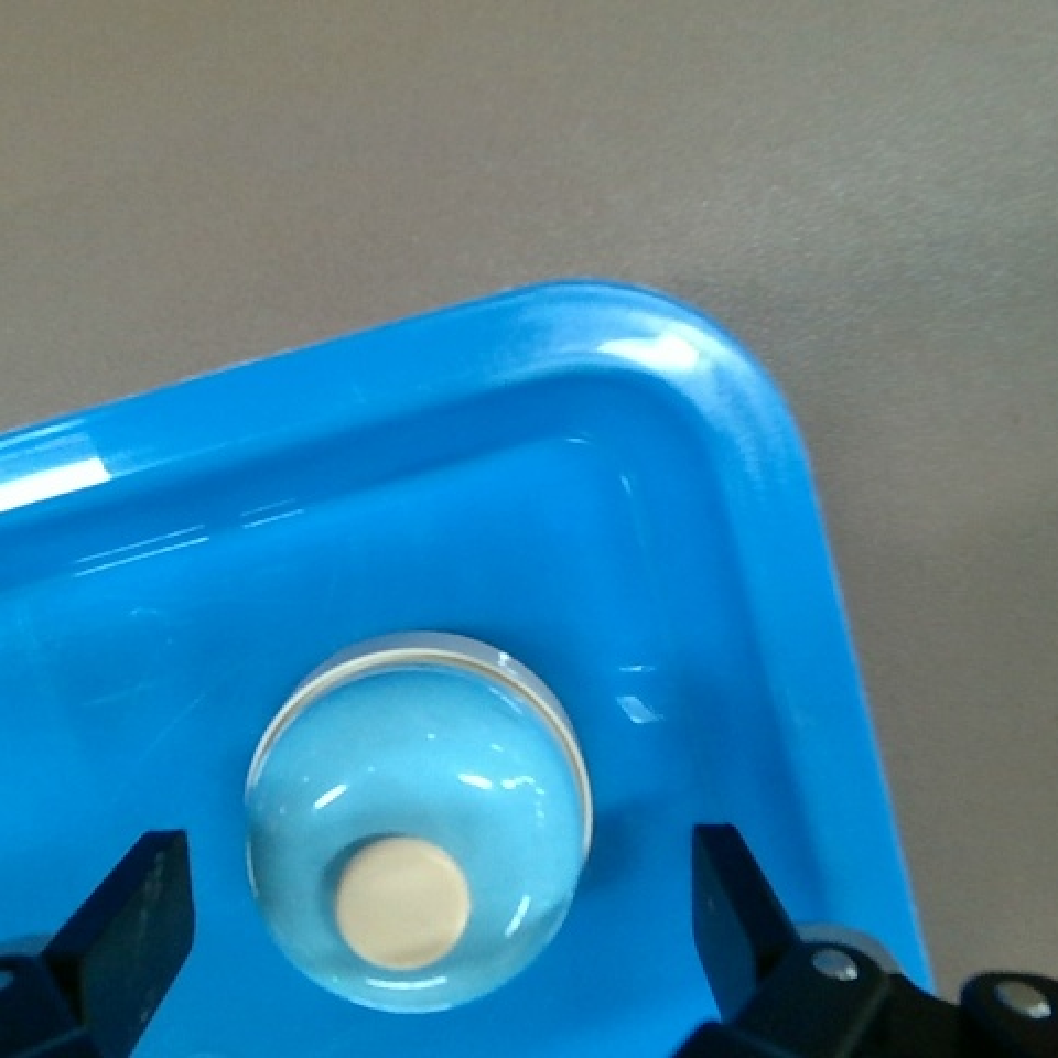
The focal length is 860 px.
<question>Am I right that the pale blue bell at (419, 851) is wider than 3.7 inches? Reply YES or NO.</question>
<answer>NO</answer>
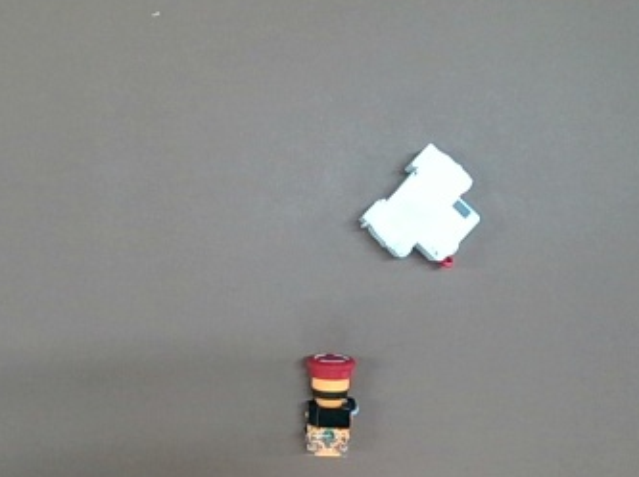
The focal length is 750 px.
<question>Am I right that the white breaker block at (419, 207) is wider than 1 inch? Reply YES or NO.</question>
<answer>YES</answer>
